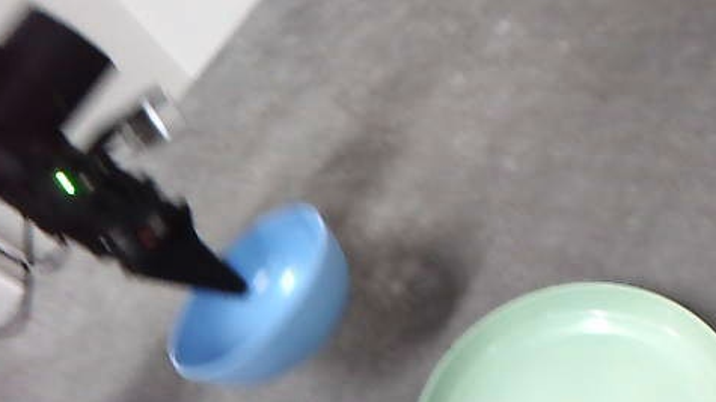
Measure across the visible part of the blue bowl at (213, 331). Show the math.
Real size ~ 12.2 cm
Opposite edges: (203, 379), (331, 233)
Size in the image = sqrt((331 - 203)**2 + (379 - 233)**2) = 194 px
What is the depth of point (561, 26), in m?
0.616
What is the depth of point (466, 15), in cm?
68.7
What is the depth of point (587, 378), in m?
0.420
